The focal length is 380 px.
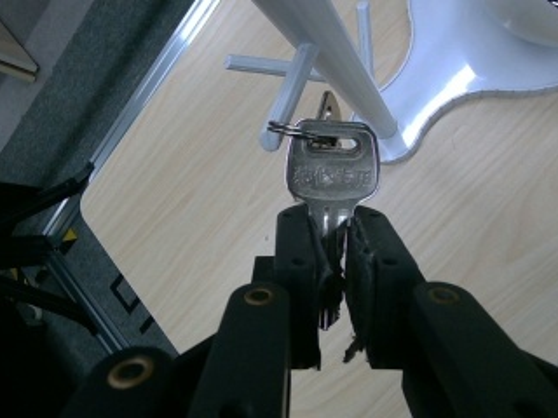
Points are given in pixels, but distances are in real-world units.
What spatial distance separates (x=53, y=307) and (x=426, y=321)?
1.286 meters

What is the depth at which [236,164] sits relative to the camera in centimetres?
37.2

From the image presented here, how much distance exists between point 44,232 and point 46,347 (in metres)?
0.357

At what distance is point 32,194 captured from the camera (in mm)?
1175

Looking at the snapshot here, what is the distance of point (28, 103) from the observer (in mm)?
1296

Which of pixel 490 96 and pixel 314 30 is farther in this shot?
pixel 490 96

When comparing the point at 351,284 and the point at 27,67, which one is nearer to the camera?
the point at 351,284

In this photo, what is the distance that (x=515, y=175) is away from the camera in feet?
0.900

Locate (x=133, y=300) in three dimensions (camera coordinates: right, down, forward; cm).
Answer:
(-42.2, 26.6, 112.0)

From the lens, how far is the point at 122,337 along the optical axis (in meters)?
1.136

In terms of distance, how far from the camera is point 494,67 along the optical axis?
27.0 centimetres

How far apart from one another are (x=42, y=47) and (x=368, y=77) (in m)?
1.435

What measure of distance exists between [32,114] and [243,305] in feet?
4.914

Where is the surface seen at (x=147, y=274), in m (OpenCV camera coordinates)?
(-0.141, 0.070, 0.413)

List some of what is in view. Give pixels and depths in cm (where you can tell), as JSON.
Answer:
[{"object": "short white peg", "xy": [293, 89], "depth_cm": 10.9}, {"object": "key", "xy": [330, 175], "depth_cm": 10.6}, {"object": "white stand", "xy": [321, 39], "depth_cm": 14.1}, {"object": "small ring", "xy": [300, 131]}]

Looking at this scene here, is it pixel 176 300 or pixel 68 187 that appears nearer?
pixel 176 300

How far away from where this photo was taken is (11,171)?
1.319 m

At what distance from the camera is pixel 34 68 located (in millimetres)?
1265
